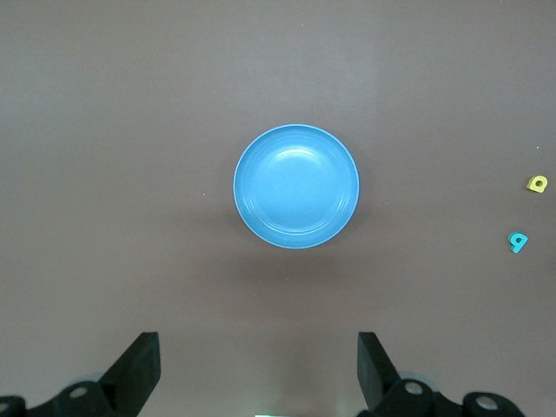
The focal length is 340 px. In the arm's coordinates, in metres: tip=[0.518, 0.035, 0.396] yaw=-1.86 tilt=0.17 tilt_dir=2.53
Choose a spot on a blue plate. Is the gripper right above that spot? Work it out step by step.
Blue plate: at (295, 187)
Going straight down, the gripper lands at: (287, 190)
Error right in the image: about 0.014 m
Error up in the image: about 0.006 m
Image right, in the arm's axes = (cos(yaw), sin(yaw)) = (cos(-1.86), sin(-1.86)) = (-0.285, -0.958)
Image up, in the arm's axes = (-sin(yaw), cos(yaw)) = (0.958, -0.285)
Move = error right * image right + error up * image up = 0.014 * (-0.285, -0.958) + 0.006 * (0.958, -0.285) = (0.002, -0.015) m
New position = tip + move = (0.518, 0.035) + (0.002, -0.015) = (0.520, 0.020) m
Length of the move = sqrt(0.002^2 + (-0.015)^2) = 0.015 m
Lined up (within 0.02 m)? 0.015 < 0.02, so yes
